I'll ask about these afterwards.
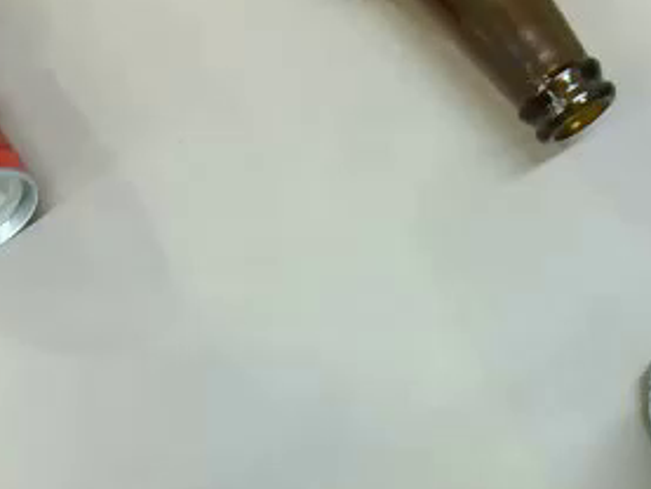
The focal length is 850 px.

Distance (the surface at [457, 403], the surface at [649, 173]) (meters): 0.09
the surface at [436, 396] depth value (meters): 0.22
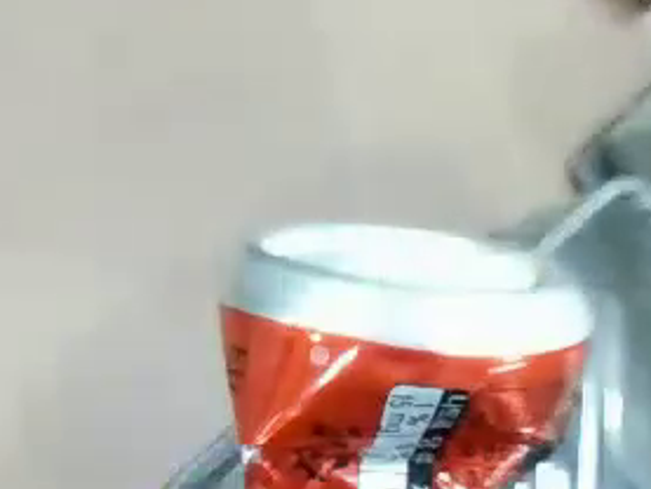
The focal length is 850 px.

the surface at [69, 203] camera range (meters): 0.36
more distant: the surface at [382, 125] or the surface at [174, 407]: surface at [382, 125]
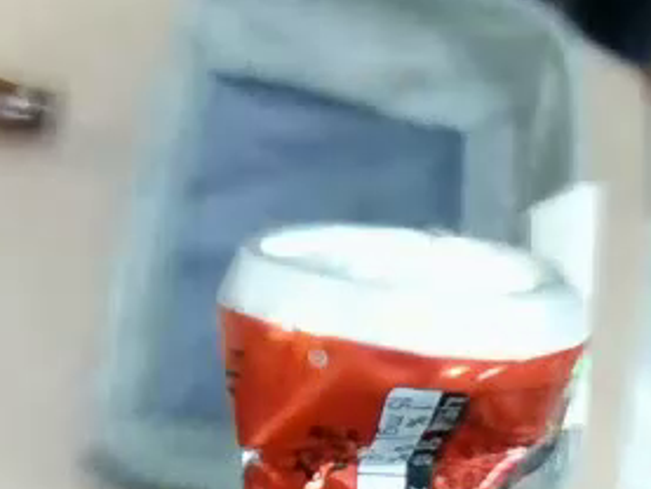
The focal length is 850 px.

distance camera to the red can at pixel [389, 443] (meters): 0.11
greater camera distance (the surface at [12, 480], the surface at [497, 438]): surface at [12, 480]
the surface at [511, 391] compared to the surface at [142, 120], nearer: surface at [511, 391]
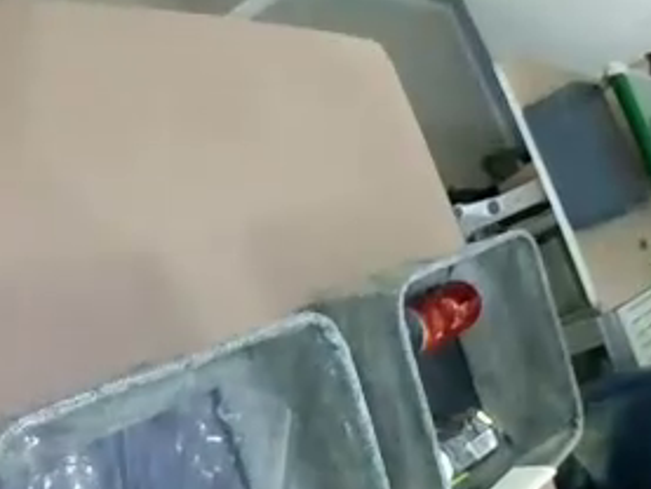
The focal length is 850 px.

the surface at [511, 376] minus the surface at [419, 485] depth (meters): 0.21
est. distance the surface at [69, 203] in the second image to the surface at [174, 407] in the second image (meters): 0.10
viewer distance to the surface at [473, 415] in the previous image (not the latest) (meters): 0.11
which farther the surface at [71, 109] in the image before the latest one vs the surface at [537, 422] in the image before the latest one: surface at [71, 109] in the image before the latest one
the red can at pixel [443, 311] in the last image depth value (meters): 0.75
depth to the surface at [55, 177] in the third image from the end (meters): 0.36
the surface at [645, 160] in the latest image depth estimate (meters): 1.86
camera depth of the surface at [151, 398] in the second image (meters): 0.36
